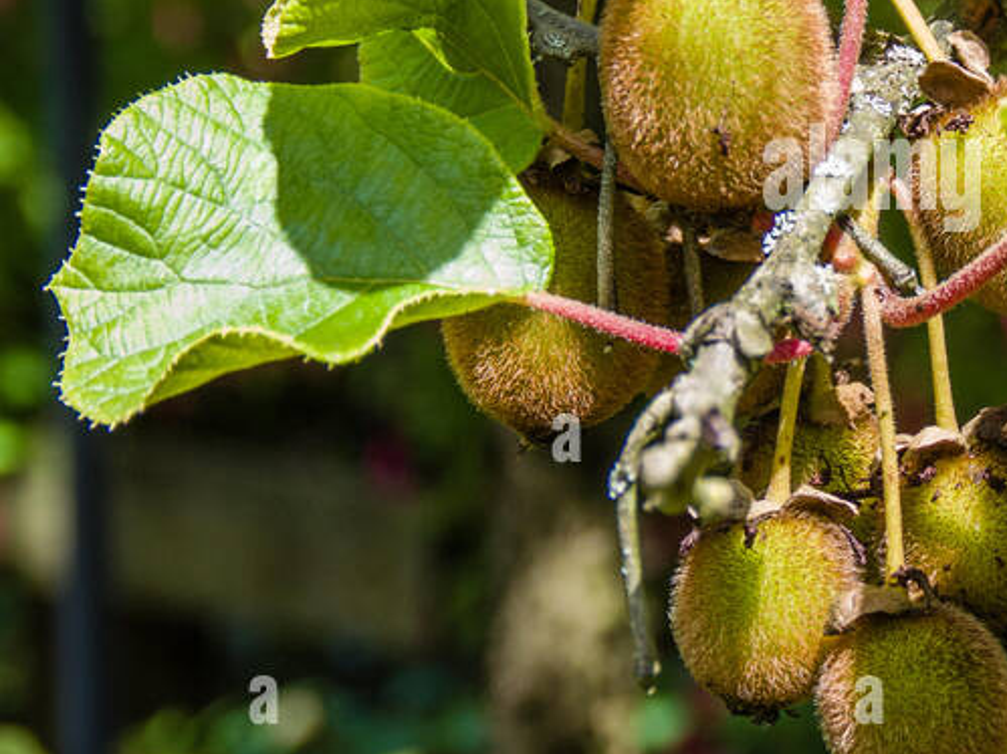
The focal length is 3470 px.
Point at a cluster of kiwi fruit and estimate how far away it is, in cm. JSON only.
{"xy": [822, 442], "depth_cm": 65.4}
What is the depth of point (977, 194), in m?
0.641
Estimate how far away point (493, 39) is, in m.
0.664
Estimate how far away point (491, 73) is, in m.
0.667
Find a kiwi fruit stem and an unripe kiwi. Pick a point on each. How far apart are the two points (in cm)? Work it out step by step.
Kiwi fruit stem: at (884, 428), depth ≈ 62.9 cm
Unripe kiwi: at (713, 69), depth ≈ 60.6 cm
Difference across the image ≈ 7.0 cm
Depth difference = 62.9 - 60.6 = 2.3 cm
Total distance = sqrt(difference across the image^2 + depth difference^2) = sqrt(7.0^2 + 2.3^2) = 7.4 cm
